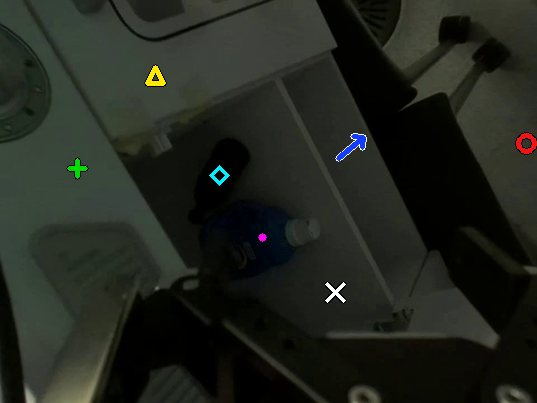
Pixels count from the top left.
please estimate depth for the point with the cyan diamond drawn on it Depth: 40.8 centimetres.
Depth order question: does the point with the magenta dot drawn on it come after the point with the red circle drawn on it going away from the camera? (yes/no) No.
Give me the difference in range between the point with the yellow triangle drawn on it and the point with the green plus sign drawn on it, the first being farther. About 5.3 centimetres.
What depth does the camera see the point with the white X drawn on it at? 39.8 centimetres.
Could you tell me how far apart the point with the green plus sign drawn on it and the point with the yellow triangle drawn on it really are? roughly 8.0 centimetres
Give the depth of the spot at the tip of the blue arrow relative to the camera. Around 44.4 centimetres.
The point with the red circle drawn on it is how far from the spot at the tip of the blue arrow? Around 60.8 centimetres, point to point.
